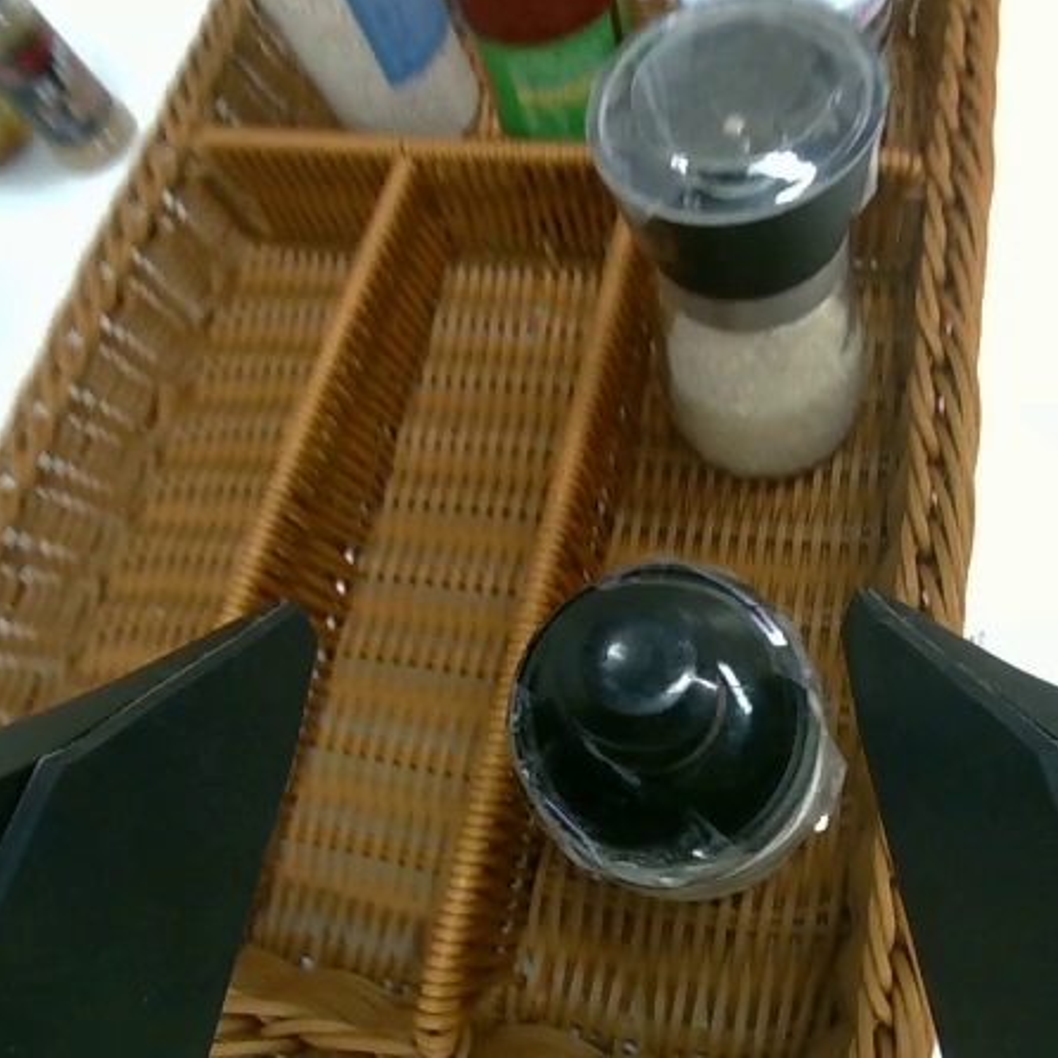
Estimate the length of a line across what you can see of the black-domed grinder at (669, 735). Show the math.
Real span: about 5.5 cm
Edge pixels: (530, 801), (810, 670)
Span in the image = sqrt((810 - 530)^2 + (801 - 670)^2) = 309 px
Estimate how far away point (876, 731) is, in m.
0.13
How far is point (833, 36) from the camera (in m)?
0.19
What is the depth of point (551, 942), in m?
0.26
